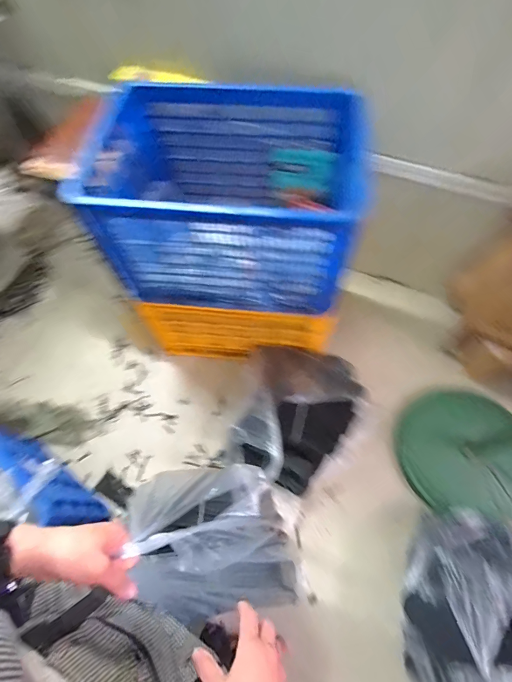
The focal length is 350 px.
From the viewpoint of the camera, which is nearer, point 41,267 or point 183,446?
point 183,446

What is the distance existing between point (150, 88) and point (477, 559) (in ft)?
4.483

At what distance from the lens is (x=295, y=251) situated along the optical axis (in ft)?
2.563

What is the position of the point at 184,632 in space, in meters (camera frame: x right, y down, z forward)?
(-0.107, 0.440, 0.533)

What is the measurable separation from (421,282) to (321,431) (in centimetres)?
77.4

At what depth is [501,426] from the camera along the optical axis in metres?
1.014

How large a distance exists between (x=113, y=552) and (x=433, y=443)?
1004mm

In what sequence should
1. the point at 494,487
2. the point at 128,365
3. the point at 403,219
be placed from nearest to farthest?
1. the point at 494,487
2. the point at 403,219
3. the point at 128,365

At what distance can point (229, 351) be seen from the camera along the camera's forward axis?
1.237m

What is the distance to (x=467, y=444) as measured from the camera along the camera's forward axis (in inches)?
41.51

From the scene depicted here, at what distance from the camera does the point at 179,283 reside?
95.3 centimetres

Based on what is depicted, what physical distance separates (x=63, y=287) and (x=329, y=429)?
121.5cm

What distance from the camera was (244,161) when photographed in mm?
1052

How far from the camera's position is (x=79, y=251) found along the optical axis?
5.129ft

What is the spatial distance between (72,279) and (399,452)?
1406mm

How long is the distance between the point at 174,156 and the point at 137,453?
93.4cm

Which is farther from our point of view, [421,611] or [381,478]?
[381,478]

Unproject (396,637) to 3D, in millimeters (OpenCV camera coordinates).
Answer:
(358, 755, 902)

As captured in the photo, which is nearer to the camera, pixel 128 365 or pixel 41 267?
pixel 128 365

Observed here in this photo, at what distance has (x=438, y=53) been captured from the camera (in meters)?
0.839

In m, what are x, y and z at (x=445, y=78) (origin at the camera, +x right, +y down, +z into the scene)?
(0.466, -0.645, 0.870)

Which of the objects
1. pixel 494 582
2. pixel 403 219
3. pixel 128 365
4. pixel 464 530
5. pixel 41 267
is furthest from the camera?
pixel 41 267

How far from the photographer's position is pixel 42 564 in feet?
1.107
